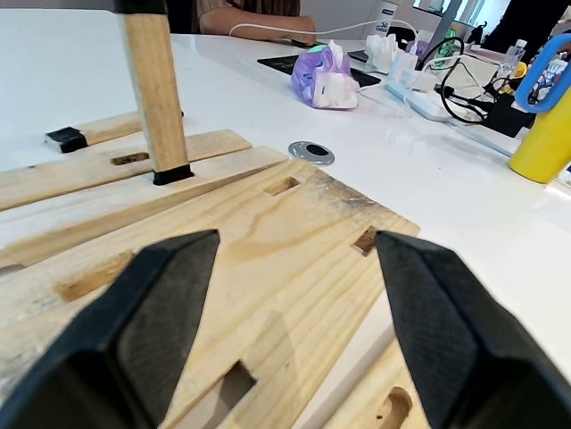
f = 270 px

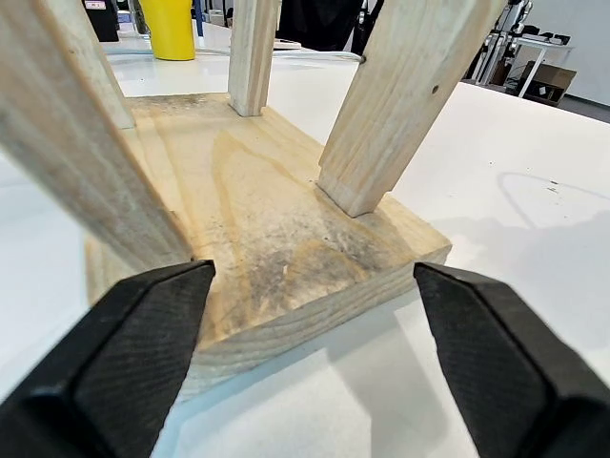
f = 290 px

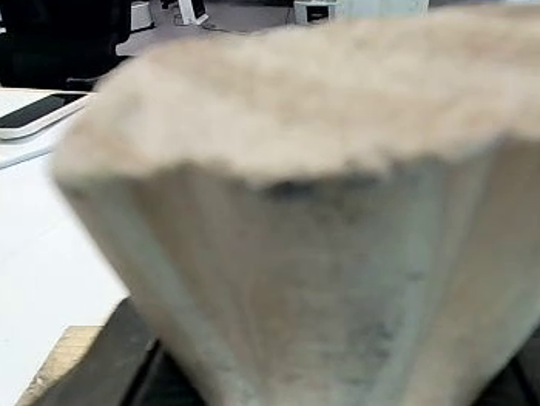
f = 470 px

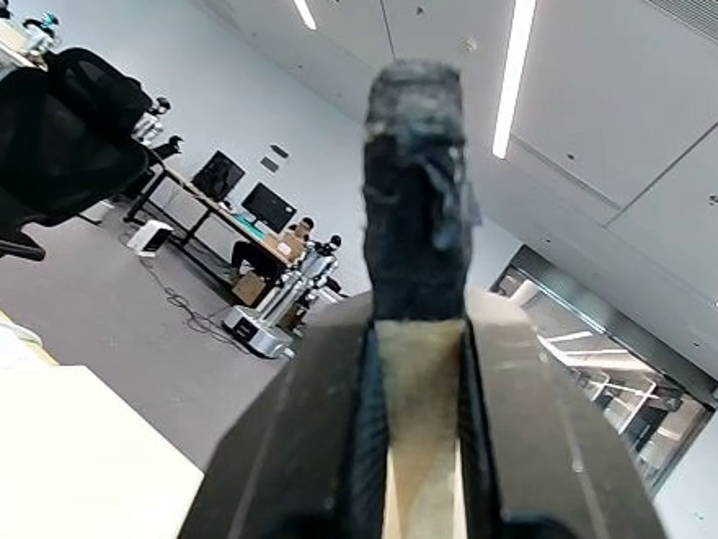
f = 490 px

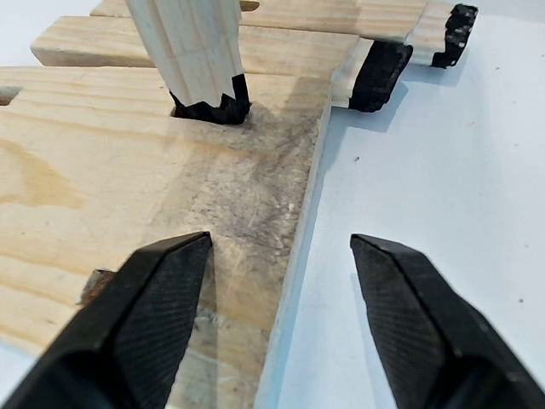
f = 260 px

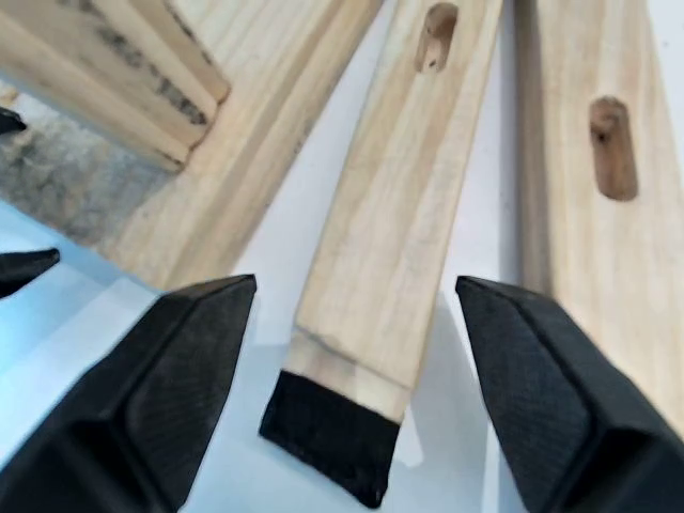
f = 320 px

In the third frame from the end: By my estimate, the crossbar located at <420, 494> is 96 millimetres from the camera.
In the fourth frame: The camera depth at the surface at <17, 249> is 1223 millimetres.
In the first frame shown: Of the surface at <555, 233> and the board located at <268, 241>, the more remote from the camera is the surface at <555, 233>.
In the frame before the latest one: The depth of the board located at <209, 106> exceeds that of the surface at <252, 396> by 48 millimetres.
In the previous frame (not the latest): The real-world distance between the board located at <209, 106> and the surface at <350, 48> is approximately 95 millimetres.
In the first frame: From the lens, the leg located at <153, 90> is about 167 millimetres away.
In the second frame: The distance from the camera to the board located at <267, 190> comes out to 147 millimetres.
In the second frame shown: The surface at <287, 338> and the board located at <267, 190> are 78 millimetres apart.
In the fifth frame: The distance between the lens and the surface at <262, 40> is 168 millimetres.
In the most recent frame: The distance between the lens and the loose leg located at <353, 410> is 92 millimetres.
